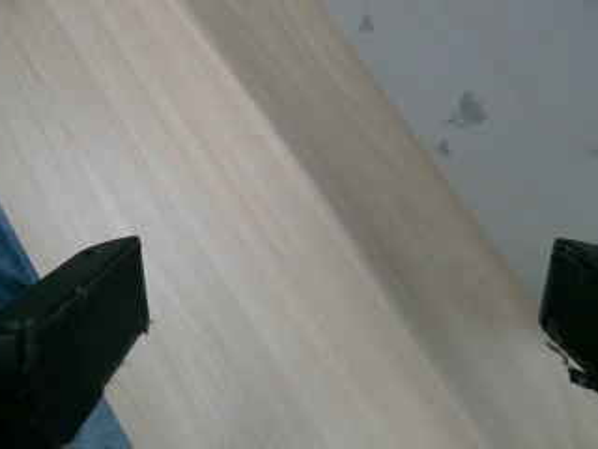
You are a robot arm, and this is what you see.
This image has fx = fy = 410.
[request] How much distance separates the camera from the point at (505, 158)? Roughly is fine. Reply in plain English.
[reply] It's about 21 cm away.
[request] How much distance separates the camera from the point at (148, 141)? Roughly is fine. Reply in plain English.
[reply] It's about 30 cm away.
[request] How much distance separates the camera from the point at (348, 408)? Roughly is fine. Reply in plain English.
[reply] It's about 27 cm away.
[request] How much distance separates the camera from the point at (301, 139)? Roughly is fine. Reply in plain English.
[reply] It's about 30 cm away.
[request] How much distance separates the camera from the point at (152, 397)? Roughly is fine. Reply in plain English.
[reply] It's about 27 cm away.
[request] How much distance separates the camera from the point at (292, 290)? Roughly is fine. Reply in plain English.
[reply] It's about 28 cm away.
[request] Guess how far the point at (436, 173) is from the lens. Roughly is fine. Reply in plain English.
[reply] Depth: 29 cm.
